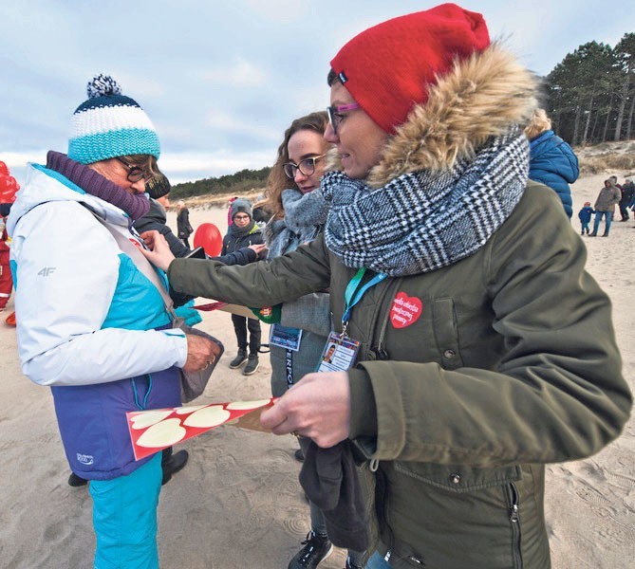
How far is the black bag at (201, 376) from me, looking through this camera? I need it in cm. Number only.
118.7
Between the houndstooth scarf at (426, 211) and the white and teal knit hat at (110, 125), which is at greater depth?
white and teal knit hat
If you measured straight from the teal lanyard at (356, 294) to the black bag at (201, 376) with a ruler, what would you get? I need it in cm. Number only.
60.0
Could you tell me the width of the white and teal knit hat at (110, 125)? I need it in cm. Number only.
20.5
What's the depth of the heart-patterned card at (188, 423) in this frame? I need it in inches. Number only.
30.3
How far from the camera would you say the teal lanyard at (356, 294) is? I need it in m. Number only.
0.811
